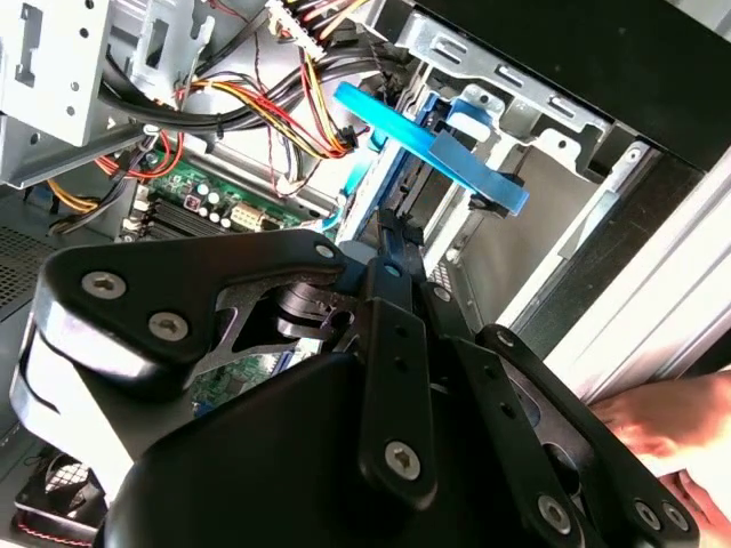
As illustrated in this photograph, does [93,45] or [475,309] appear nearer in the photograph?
[93,45]

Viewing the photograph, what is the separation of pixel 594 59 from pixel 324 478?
0.157 meters

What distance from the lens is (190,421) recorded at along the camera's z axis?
0.065 meters

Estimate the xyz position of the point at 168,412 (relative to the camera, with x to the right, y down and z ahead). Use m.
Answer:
(-0.031, 0.022, 0.071)

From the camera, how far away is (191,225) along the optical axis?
1.167ft

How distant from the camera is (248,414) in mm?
68

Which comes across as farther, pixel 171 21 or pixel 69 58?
pixel 171 21

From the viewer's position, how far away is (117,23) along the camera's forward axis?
304 mm

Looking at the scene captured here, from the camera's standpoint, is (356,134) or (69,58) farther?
(356,134)

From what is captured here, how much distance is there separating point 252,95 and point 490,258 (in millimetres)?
184

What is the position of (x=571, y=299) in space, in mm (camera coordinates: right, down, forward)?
(89, 12, 193)

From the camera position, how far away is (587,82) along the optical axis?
0.154 metres

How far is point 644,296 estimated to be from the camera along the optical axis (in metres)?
0.390

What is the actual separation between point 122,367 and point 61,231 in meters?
0.357

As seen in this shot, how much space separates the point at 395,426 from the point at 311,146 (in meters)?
0.229

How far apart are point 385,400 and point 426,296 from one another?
57 mm

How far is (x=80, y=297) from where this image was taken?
0.067 m

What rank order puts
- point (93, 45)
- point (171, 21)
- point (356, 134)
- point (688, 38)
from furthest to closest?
point (356, 134) > point (171, 21) > point (93, 45) > point (688, 38)

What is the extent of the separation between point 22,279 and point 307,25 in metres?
0.275

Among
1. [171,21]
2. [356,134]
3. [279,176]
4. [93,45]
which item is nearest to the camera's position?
[93,45]

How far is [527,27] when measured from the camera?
148mm

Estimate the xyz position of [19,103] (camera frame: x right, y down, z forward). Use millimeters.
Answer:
(-137, -67, 179)

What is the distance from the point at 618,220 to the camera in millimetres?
176
